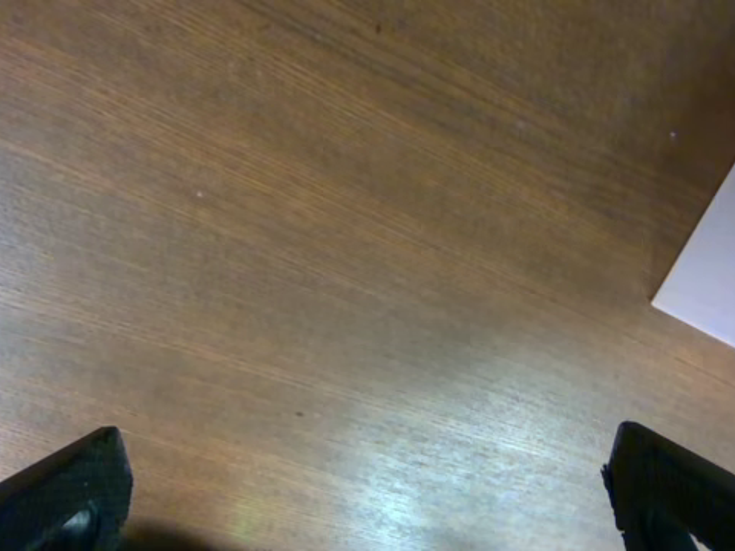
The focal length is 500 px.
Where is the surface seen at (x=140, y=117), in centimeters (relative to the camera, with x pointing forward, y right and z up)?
(24.2, -11.0, 7.7)

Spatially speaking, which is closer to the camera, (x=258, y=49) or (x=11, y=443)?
(x=258, y=49)

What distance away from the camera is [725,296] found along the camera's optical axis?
28.3cm

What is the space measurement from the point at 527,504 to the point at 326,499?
14.9 cm

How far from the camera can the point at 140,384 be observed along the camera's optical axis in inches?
11.11

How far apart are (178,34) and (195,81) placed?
2.2 cm

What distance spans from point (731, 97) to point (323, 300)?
0.274m

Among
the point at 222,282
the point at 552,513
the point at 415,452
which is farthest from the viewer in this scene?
the point at 552,513

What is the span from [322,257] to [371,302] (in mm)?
40

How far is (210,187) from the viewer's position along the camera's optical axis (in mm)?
257

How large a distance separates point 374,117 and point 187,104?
0.093 meters

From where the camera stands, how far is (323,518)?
33.1 cm

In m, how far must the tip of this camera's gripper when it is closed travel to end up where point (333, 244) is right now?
0.190

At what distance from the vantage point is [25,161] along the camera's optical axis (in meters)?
0.239

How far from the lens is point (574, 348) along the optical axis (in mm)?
328

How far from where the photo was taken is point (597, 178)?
0.295 m

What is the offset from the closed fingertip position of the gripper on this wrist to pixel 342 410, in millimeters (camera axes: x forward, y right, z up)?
(215, -16, -50)

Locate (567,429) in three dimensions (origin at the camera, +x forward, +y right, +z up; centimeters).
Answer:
(34.7, 14.1, -10.8)

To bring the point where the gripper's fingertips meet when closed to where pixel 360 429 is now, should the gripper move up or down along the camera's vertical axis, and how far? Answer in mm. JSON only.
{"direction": "down", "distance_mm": 64}

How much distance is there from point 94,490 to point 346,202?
20.6 centimetres

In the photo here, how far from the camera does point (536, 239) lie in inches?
11.76

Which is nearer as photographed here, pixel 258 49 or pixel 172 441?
pixel 258 49

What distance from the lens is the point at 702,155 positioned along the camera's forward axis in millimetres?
302

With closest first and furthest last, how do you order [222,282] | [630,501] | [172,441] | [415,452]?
[630,501] < [222,282] < [172,441] < [415,452]

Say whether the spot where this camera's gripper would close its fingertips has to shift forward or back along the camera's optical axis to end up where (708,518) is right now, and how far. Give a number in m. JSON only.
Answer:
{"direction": "back", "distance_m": 0.028}

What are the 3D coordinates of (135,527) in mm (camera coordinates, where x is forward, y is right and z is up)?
(308, -144, -157)

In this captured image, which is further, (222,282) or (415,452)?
(415,452)
